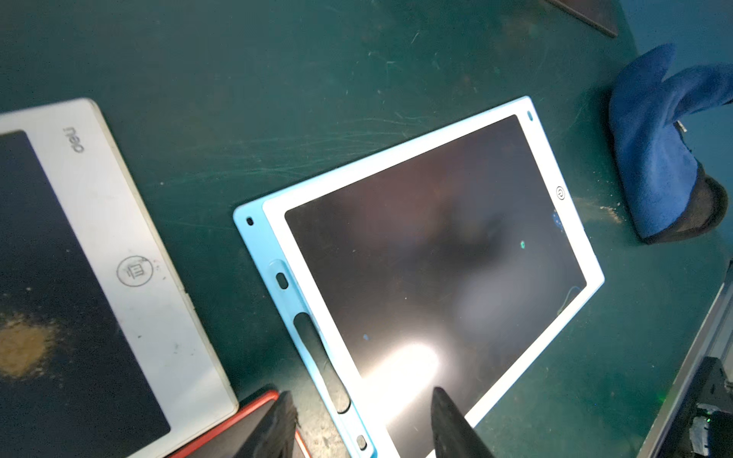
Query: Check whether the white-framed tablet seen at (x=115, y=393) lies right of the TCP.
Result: No.
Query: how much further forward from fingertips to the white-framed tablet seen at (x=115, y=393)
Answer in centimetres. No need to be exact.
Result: 1
